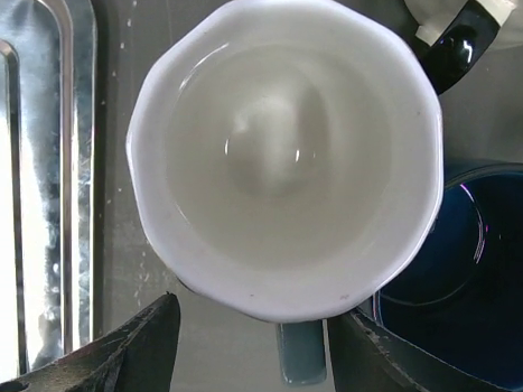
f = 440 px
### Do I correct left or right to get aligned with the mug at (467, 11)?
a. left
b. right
b.

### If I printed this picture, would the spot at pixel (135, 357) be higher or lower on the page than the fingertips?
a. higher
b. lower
b.

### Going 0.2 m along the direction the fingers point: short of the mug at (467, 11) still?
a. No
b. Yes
a.

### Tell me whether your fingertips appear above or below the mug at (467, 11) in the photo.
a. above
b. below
b.

